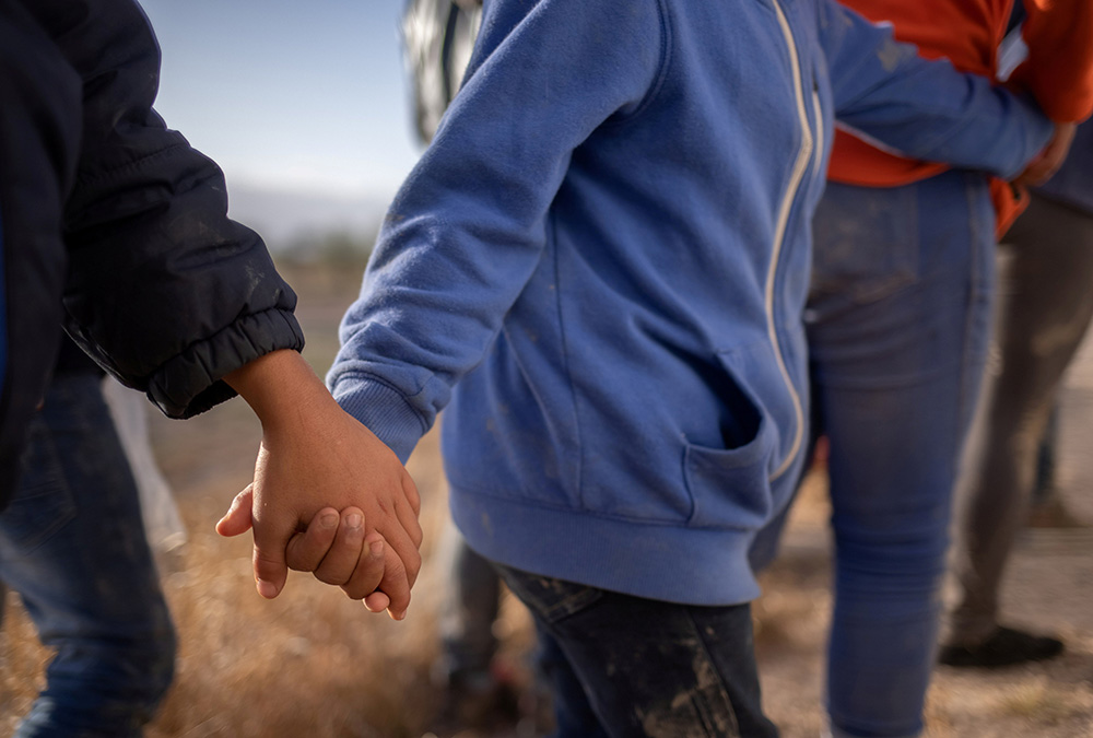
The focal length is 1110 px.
Query: Range to the hoodie sleeve cuff located at (380, 411)? Roughly is fine.
Result: 572 mm.
